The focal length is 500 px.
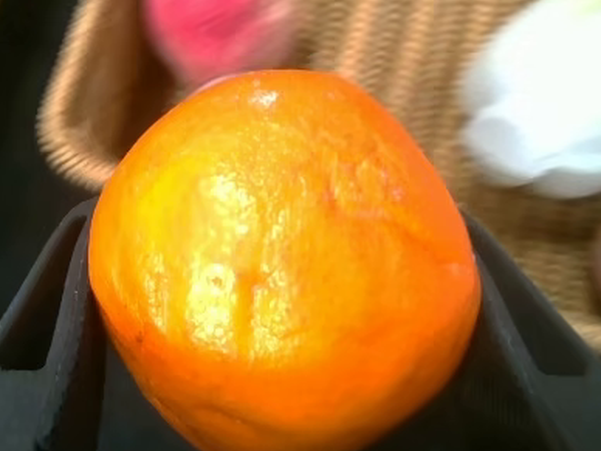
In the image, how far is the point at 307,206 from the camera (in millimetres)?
78

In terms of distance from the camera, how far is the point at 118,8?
8.01 inches

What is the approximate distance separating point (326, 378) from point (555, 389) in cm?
3.5

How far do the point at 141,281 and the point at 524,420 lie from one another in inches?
2.47

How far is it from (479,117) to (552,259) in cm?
8.7

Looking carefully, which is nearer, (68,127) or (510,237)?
(68,127)

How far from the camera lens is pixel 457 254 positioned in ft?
0.290

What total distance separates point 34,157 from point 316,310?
0.232 metres

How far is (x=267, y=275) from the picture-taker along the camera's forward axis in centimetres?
7.4

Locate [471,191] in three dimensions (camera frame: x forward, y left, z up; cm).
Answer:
(26.7, -8.5, 1.7)

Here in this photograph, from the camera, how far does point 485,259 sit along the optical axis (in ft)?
0.352

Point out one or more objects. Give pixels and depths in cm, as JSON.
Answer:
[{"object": "fruit", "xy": [282, 264], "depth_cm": 7.5}]

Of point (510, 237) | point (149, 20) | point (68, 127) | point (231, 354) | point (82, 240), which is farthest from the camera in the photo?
point (510, 237)

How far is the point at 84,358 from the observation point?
8.1cm

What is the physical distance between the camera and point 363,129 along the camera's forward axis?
0.289ft

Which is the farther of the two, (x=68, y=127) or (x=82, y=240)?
(x=68, y=127)

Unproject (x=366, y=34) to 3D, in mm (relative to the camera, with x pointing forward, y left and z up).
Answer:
(270, -33, 99)

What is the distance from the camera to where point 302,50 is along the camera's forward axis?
265 millimetres
